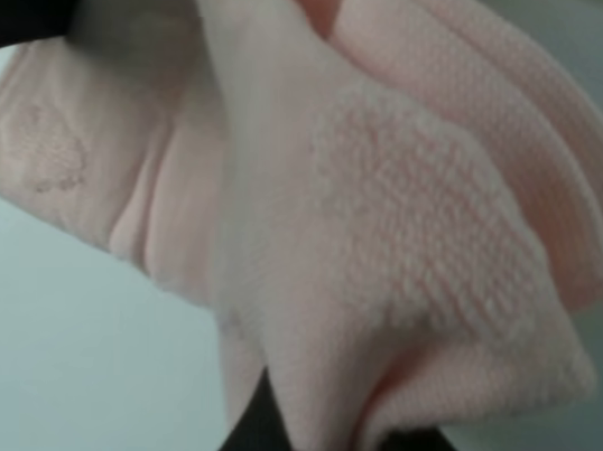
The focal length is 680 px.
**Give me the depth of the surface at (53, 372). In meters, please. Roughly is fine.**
The camera is 0.25 m from the surface at (53, 372).

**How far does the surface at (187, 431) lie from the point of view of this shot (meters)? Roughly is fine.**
Looks like 0.23 m.

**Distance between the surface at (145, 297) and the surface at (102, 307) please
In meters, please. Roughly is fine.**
My estimate is 0.02 m.

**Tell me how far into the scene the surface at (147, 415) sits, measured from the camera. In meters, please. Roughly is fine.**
Somewhere near 0.24 m.

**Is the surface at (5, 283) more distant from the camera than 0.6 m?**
No

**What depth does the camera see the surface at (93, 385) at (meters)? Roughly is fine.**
Depth: 0.24 m.

